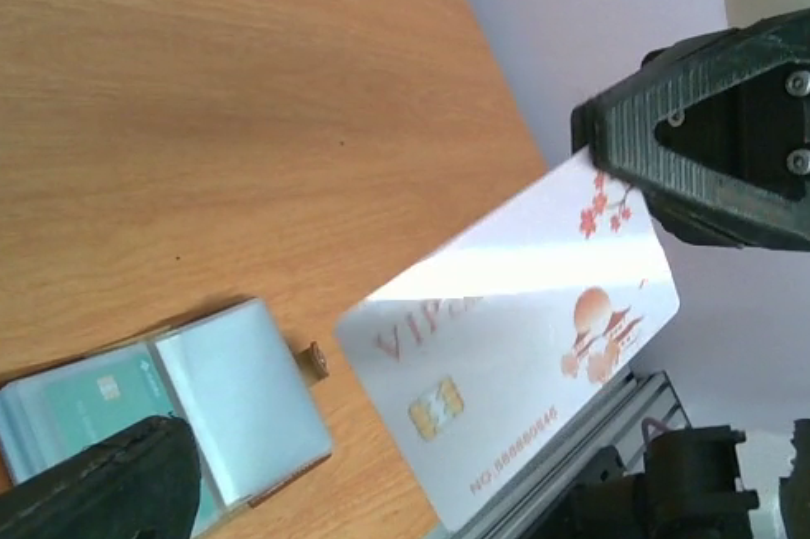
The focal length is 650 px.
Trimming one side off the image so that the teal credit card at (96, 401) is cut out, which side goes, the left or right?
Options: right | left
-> left
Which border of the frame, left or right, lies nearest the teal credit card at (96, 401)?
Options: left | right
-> left
